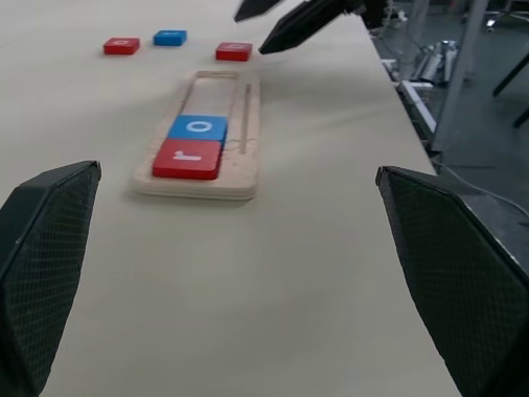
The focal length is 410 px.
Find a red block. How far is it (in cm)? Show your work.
Location: (192, 160)
Opposite edges: (156, 157), (220, 161)
Span in pixels = sqrt((220 - 156)^2 + (161 - 157)^2) = 64 px
Physical span ≈ 3.4 cm
Depth = focal length * physical span / span in pixels = 410 * 3.4 / 64 = 21.8 cm
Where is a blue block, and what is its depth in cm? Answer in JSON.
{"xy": [187, 126], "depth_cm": 25.0}
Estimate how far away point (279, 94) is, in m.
0.32
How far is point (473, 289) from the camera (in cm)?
6.6
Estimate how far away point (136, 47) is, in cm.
42.2
